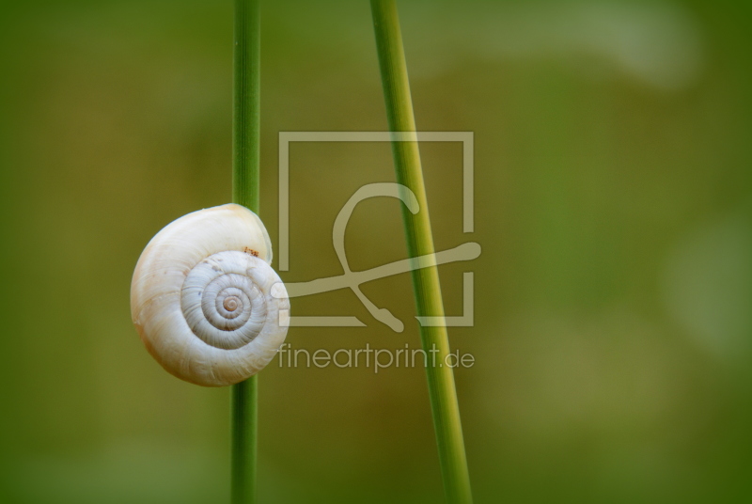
Relative to the camera, the white snail shell located at (210, 296) sits at a depth of 6.2 cm.
Measured from the camera, the spot at pixel (184, 309) is 6.1 cm away.
The spot at pixel (223, 292) has a depth from the camera of 6.3 cm.
Seen from the camera, the spot at pixel (183, 299) lies at a depth of 6.2 cm.
In the real scene, the spot at pixel (234, 248) and the white snail shell located at (210, 296) are separated by 0.5 cm, point to point.
The 3D distance between the spot at pixel (223, 292) and the spot at pixel (184, 309) comes to 0.4 cm.
